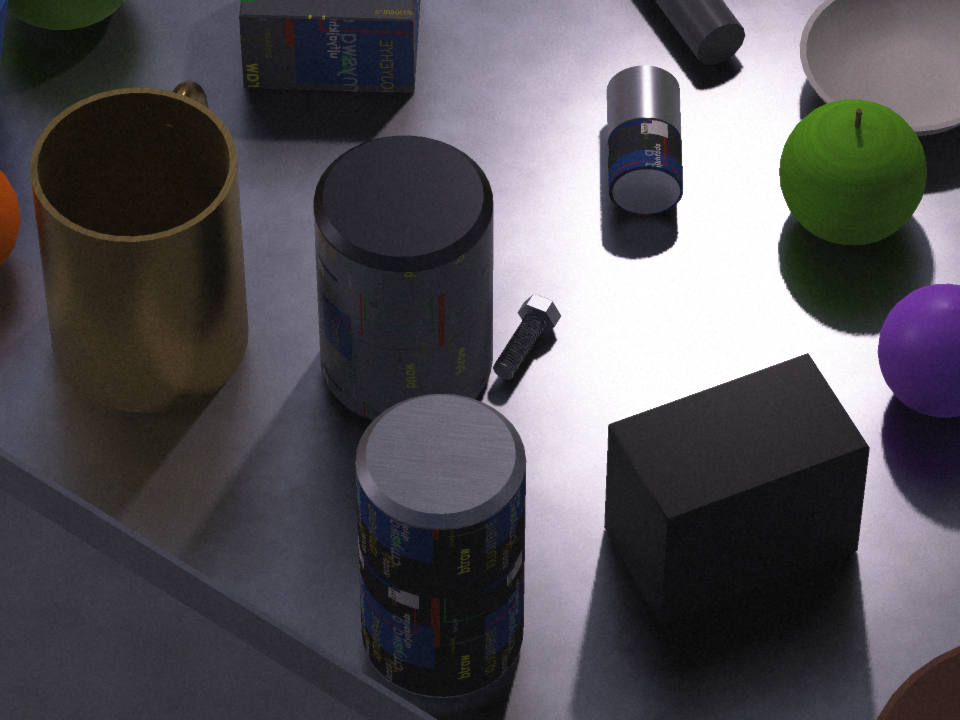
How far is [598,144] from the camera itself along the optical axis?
1875 mm

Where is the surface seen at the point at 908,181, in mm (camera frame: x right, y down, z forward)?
(185, -77, 1802)

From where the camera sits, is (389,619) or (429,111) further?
(429,111)

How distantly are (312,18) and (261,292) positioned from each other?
0.428ft

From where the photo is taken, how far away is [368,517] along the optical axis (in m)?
1.611

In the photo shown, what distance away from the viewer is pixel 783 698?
1685mm

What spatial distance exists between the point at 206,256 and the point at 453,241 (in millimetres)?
105

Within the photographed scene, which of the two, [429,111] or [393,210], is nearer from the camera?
[393,210]

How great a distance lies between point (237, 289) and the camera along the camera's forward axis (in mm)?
1759

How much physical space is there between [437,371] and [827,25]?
28.2cm

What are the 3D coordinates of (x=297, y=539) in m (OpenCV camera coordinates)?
(-0.076, 0.075, 1.735)

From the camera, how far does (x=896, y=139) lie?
1.802m

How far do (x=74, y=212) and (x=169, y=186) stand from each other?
0.138 feet

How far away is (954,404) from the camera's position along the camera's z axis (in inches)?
68.74

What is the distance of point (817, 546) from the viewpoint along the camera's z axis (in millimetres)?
1715

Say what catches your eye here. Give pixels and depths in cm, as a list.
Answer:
- box [735, 487]: 166.3 cm
- battery [644, 140]: 183.2 cm

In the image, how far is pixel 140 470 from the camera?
175.8cm

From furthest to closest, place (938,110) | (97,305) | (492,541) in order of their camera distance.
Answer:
1. (938,110)
2. (97,305)
3. (492,541)
